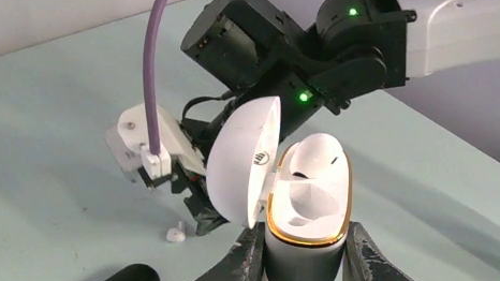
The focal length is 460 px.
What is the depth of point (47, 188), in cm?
46.7
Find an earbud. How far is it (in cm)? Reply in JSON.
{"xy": [319, 150], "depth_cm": 13.8}
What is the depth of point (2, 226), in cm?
42.1
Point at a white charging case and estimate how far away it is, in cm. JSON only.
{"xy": [296, 186], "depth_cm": 12.8}
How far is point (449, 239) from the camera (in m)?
0.65
